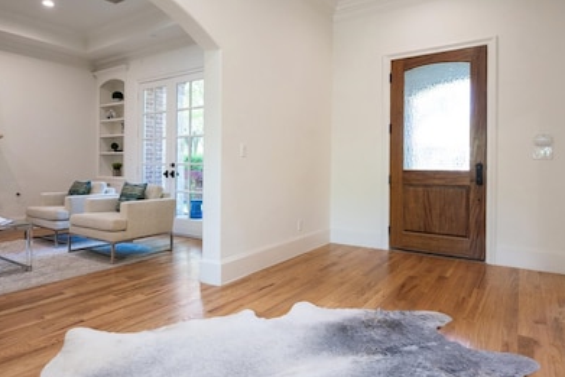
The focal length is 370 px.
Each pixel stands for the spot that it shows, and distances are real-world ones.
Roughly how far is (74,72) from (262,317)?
660 centimetres

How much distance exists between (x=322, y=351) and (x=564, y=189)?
10.3ft

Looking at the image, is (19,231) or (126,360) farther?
(19,231)

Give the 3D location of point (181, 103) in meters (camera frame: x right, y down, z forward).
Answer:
(-1.71, -1.45, 6.17)

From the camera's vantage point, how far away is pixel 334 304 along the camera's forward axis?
115 inches

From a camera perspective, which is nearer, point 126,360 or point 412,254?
point 126,360

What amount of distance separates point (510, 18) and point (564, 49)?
2.00 feet

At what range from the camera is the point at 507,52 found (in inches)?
156

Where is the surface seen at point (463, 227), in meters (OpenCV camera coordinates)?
(2.02, 0.42, 4.29)

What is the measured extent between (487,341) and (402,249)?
236 centimetres

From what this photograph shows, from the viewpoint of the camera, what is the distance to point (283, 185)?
4.15 m

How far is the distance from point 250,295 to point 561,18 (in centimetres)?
400

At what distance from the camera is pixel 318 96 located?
15.5ft

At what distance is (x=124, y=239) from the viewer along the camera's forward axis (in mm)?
4158

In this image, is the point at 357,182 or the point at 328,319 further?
the point at 357,182

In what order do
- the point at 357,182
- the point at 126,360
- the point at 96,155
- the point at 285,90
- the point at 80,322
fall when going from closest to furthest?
1. the point at 126,360
2. the point at 80,322
3. the point at 285,90
4. the point at 357,182
5. the point at 96,155

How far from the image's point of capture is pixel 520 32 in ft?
12.8

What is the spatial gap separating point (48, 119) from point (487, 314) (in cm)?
724

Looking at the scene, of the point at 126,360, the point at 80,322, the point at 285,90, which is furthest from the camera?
the point at 285,90

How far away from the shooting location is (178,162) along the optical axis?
6.25 meters

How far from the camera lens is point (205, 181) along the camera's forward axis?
10.9ft

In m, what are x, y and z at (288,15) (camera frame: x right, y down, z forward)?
(0.06, -1.97, 4.12)

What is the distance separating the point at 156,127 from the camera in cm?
650
